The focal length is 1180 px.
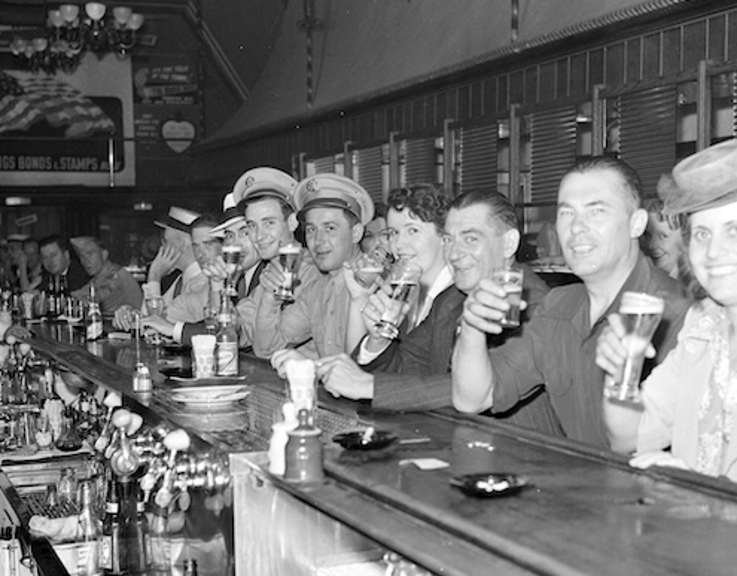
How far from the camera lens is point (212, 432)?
2.86m

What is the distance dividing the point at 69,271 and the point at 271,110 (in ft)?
9.45

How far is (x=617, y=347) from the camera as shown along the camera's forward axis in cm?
210

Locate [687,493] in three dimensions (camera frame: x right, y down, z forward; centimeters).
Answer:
(50, 33, 185)

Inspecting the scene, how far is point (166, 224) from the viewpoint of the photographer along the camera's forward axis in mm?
9034

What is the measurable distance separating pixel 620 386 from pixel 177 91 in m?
16.5

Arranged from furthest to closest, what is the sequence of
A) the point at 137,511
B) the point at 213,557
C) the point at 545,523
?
the point at 137,511, the point at 213,557, the point at 545,523

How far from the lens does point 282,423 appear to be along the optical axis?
92.8 inches

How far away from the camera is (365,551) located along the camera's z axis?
8.16 feet

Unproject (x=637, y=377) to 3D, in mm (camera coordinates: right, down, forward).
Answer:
(485, 161, 2106)

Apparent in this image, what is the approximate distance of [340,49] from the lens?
11.2 m

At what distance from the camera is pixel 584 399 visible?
2.95 m

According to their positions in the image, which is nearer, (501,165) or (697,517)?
(697,517)

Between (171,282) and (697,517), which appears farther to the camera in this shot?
(171,282)

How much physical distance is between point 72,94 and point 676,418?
16219 mm

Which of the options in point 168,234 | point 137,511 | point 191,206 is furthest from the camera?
point 191,206

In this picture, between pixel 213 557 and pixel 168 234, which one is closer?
pixel 213 557

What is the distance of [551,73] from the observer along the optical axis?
7567 mm

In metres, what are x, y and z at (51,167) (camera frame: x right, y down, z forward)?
(-4.66, -1.77, 17.41)

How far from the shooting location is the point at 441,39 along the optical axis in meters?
8.84

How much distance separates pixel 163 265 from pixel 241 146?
4952 mm

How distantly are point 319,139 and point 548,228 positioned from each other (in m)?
4.76

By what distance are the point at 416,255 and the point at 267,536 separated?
6.10 ft
